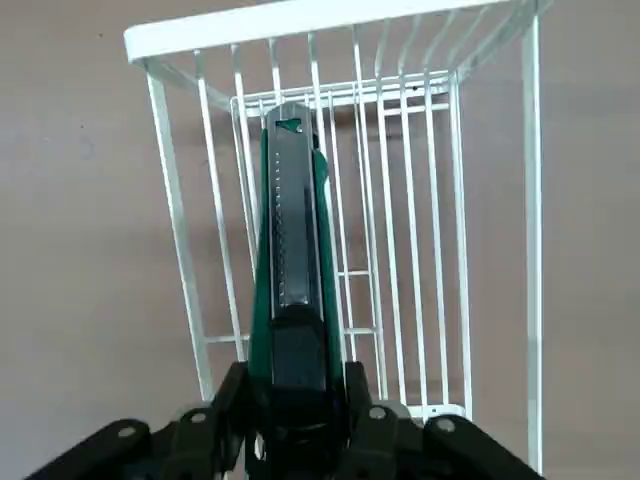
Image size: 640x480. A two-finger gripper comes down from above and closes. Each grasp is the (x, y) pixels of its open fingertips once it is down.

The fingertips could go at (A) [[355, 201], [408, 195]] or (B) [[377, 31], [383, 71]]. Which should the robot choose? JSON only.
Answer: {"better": "B", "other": "off_balance"}

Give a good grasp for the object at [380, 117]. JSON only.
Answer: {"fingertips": [[372, 37], [385, 99]]}

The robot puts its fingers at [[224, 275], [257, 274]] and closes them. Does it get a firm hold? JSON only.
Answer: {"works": true}

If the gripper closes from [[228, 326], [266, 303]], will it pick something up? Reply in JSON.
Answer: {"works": true}

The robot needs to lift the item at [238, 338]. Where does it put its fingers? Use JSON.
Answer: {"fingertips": [[218, 268], [262, 267]]}

